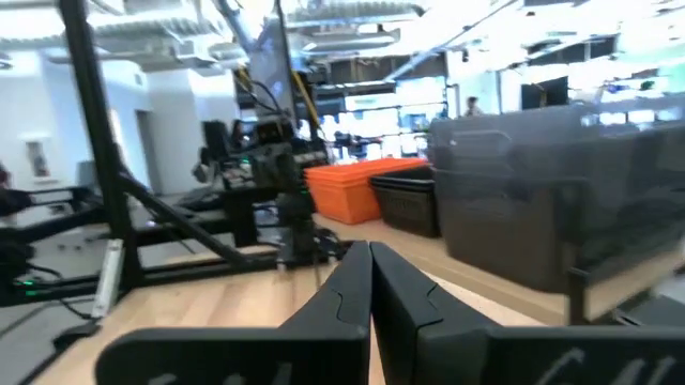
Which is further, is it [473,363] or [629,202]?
[629,202]

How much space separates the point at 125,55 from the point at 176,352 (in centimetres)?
561.4

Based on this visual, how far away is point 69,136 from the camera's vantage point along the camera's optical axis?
12.959ft

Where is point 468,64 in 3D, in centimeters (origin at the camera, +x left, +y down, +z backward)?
(-183.6, -186.1, -494.0)

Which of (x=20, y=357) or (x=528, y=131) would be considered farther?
(x=20, y=357)

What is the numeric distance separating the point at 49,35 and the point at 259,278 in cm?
475.3

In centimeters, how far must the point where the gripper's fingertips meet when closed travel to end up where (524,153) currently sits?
16.5

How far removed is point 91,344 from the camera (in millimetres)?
514

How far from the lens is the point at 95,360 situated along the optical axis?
3.4 centimetres

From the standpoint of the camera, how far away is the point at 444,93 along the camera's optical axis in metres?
5.018

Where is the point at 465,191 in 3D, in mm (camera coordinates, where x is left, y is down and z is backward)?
(-101, -2, -280)

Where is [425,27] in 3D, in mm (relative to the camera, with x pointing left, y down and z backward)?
(-1184, -2325, -4788)

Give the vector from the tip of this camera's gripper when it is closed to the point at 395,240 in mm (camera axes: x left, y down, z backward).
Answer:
(-51, 33, -277)

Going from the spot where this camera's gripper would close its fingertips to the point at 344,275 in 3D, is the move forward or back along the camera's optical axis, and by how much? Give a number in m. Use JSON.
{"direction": "back", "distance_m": 0.031}

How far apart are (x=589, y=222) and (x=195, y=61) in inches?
211.14

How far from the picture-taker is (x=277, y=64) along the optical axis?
1068 millimetres

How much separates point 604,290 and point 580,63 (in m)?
5.578

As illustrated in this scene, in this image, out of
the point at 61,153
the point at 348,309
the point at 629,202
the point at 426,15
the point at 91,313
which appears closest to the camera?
the point at 348,309

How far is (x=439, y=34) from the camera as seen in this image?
482.7 cm

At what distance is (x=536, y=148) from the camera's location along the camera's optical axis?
21.7cm

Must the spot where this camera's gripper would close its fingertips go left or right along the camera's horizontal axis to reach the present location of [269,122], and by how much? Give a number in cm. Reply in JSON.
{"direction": "left", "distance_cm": 13.1}

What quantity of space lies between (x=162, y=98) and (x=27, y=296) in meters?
4.663

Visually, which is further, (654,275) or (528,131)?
(654,275)

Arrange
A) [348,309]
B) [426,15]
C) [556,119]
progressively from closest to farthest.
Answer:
[348,309]
[556,119]
[426,15]

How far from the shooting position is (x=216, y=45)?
4.809m

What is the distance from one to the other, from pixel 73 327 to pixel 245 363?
2.293 feet

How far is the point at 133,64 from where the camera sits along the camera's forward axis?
15.029 feet
